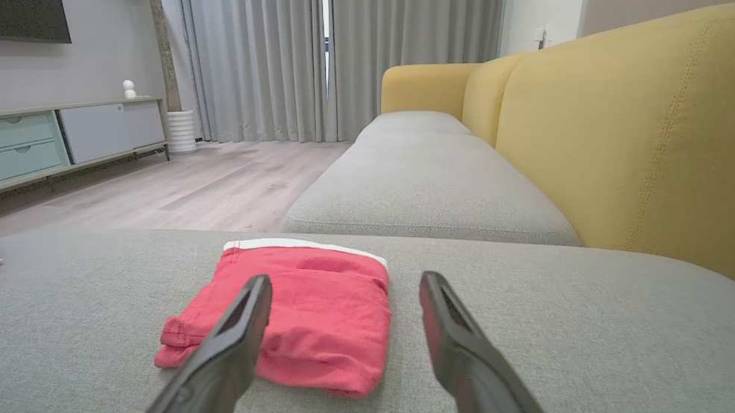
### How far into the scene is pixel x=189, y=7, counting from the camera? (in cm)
369.5 centimetres

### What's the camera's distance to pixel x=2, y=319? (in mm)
298 millimetres

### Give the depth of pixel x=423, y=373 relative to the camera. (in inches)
9.7 inches

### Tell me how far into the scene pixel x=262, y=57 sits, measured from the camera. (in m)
3.760 metres

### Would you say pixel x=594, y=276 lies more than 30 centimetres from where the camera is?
yes

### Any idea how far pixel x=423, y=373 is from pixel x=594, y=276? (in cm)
25.4 centimetres

